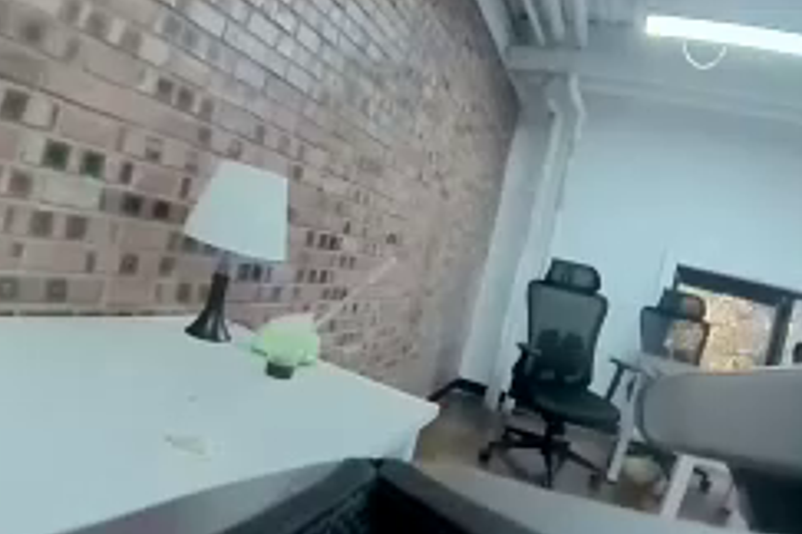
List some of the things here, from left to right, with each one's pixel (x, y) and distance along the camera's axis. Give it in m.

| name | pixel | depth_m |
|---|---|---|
| white table lamp | [242, 212] | 0.912 |
| green object | [288, 344] | 0.861 |
| black office chair | [556, 360] | 2.681 |
| black office chair | [674, 327] | 2.820 |

